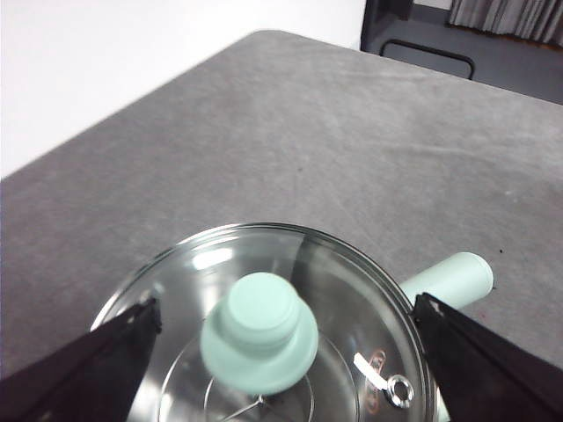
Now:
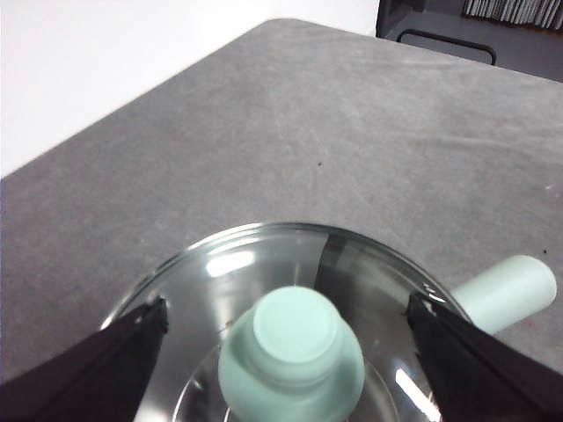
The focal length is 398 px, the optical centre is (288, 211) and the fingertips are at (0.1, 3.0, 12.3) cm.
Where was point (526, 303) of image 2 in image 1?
[465, 292]
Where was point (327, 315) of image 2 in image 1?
[286, 293]
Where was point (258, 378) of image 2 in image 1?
[232, 344]
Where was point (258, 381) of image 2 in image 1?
[232, 347]
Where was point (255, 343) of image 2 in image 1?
[230, 316]
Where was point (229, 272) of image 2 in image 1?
[212, 265]
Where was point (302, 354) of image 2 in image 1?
[266, 323]
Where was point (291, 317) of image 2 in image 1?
[258, 296]
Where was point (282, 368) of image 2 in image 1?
[251, 334]
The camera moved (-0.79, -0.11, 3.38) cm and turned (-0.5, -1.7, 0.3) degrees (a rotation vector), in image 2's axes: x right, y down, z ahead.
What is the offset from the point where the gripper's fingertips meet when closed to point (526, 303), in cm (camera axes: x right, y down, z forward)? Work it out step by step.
Match in image 1: (465, 292)
Lens distortion: small
Without the rotation = (465, 292) rotated by (0.5, 1.7, -0.3) degrees = (479, 289)
Parallax in x = 479 - 526 = -47 px
Pixels from centre = 479 - 288 = 191 px
Depth = (focal length * move right - pixels from centre * move ahead) / parallax = (398 * (-0.79) - 191 * 3.38) / (-47) = (-314.42 - 645.58) / (-47) = -960 / (-47) = 20.4 cm
Right of the camera = (x - centre x) * depth / focal length = (526 - 288) * 20.4 / 398 = 12.2 cm
Down from the camera = (y - centre y) * depth / focal length = (303 - 211) * 20.4 / 398 = 4.7 cm
From the fingertips = (right, down, depth) - fingertips = (12.2, 4.7, 20.4) - (0.1, 3.0, 12.3) = (12.1, 1.7, 8.1) cm
Between the fingers? no
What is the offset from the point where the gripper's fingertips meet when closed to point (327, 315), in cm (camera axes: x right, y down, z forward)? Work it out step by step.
Match in image 1: (286, 293)
Lens distortion: small
Without the rotation = (286, 293) rotated by (0.5, 1.7, -0.3) degrees = (298, 289)
Parallax in x = 298 - 327 = -29 px
Pixels from centre = 298 - 288 = 10 px
Depth = (focal length * move right - pixels from centre * move ahead) / parallax = (398 * (-0.79) - 10 * 3.38) / (-29) = (-314.42 - 33.8) / (-29) = -348.22 / (-29) = 12.0 cm
Right of the camera = (x - centre x) * depth / focal length = (327 - 288) * 12.0 / 398 = 1.2 cm
Down from the camera = (y - centre y) * depth / focal length = (315 - 211) * 12.0 / 398 = 3.1 cm
From the fingertips = (right, down, depth) - fingertips = (1.2, 3.1, 12.0) - (0.1, 3.0, 12.3) = (1.1, 0.1, -0.3) cm
Between the fingers? yes
